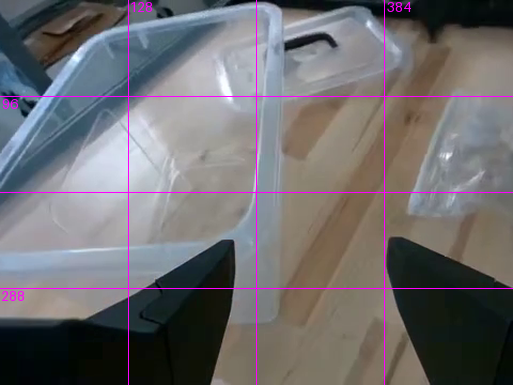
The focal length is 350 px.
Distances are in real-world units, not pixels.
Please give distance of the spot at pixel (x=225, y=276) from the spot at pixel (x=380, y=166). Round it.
about 31 centimetres
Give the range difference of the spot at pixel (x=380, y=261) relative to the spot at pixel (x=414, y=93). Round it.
about -13 centimetres
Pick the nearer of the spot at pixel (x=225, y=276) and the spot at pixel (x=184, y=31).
the spot at pixel (x=225, y=276)
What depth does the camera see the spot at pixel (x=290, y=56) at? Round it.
about 54 centimetres
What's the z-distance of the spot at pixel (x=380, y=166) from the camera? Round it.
about 36 centimetres
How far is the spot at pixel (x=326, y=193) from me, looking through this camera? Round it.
about 36 centimetres
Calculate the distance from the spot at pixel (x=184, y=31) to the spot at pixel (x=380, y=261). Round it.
about 28 centimetres
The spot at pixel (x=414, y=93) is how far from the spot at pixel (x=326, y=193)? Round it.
about 19 centimetres
